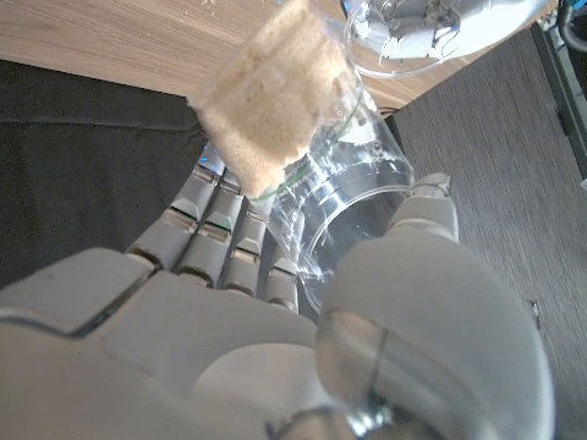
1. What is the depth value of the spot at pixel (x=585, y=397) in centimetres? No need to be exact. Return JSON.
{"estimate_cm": 154}
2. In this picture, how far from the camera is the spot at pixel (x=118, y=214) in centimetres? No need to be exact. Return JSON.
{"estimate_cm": 47}
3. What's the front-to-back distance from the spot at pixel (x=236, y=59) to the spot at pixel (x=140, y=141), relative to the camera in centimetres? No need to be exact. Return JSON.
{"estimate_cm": 42}
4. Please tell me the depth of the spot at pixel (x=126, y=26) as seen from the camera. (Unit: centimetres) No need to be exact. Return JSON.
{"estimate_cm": 42}
